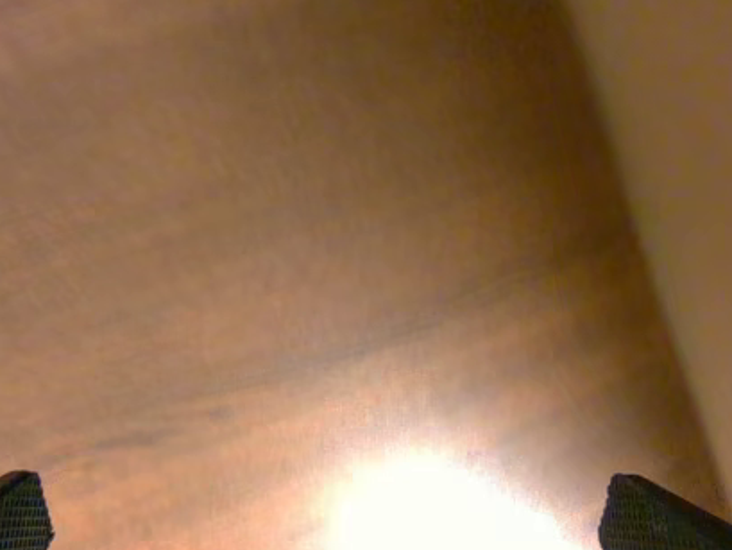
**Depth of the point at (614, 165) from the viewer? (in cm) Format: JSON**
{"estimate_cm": 51.6}

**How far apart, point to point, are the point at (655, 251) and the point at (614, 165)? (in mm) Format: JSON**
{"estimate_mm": 81}

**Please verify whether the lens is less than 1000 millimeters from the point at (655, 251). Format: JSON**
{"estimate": true}

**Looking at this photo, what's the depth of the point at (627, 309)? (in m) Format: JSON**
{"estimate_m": 0.514}

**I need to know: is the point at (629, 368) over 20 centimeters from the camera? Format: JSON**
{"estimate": true}

